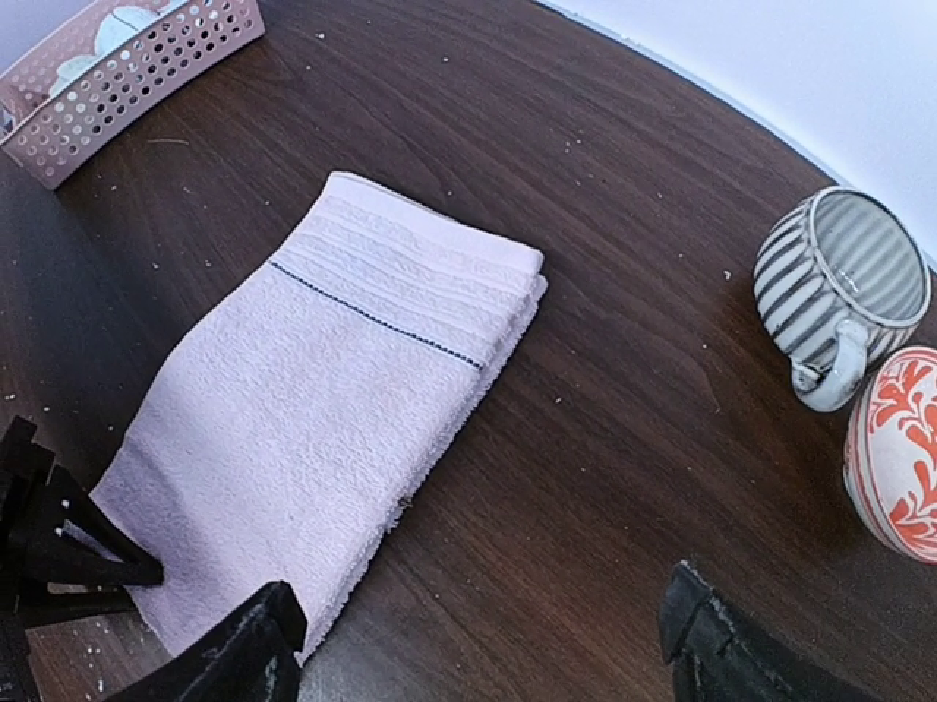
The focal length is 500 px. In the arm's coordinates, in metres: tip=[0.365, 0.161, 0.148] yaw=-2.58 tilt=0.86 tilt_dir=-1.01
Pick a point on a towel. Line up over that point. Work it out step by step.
Towel: at (287, 430)
Spot straight below the gripper: (485, 589)
Offset right in the picture ≈ -0.102 m
Offset up in the picture ≈ 0.078 m
Picture right, in the arm's axes = (cos(yaw), sin(yaw)) = (cos(-2.58), sin(-2.58)) = (-0.846, -0.533)
Picture up, in the arm's axes = (-sin(yaw), cos(yaw)) = (0.533, -0.846)
Move = offset right * picture right + offset up * picture up = -0.102 * (-0.846, -0.533) + 0.078 * (0.533, -0.846) = (0.128, -0.012) m
New position = tip + move = (0.365, 0.161) + (0.128, -0.012) = (0.493, 0.149) m
Length of the move = sqrt(0.128^2 + (-0.012)^2) = 0.129 m
Lined up to begin with (within 0.02 m)? 0.129 >= 0.02, so no
